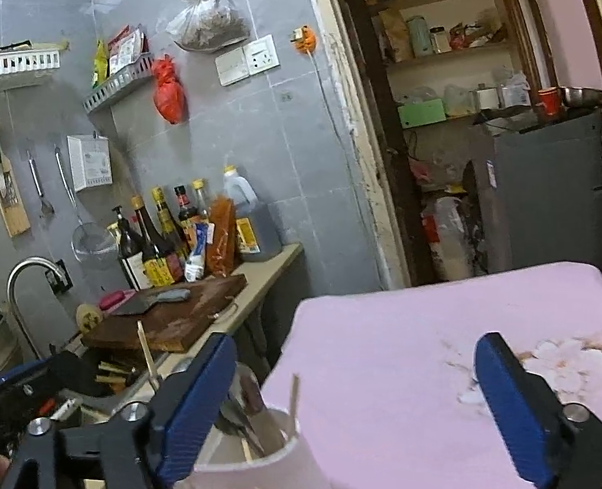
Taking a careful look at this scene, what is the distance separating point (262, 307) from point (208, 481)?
2.920 feet

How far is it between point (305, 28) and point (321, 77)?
0.134 m

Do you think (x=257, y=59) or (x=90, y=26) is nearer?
(x=257, y=59)

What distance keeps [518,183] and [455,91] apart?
3.395ft

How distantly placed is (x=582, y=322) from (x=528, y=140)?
86.2 cm

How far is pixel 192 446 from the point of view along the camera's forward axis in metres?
0.084

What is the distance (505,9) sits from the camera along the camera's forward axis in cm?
143.1

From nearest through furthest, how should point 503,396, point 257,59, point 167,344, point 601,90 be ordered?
point 503,396
point 167,344
point 257,59
point 601,90

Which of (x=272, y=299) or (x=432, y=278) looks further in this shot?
(x=432, y=278)

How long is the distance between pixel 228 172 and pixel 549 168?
1007 mm

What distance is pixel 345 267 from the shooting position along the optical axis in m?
0.967

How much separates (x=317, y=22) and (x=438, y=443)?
85.8 cm

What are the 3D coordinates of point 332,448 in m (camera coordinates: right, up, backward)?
(0.026, -0.209, -0.330)

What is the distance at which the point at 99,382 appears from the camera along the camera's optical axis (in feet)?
2.186

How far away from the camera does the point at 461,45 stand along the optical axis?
1662 mm

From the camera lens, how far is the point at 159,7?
0.850 metres

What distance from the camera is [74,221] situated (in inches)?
35.07

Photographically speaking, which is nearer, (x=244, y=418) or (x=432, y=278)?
(x=244, y=418)

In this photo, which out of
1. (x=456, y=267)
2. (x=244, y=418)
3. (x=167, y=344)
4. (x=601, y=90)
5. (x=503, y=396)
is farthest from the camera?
(x=456, y=267)

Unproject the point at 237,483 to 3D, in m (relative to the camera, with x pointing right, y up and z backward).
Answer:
(-0.049, -0.160, -0.205)

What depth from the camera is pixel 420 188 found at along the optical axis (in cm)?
185.2

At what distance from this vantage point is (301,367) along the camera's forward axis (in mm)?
473

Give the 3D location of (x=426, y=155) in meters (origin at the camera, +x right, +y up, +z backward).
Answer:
(0.699, 0.507, -1.915)
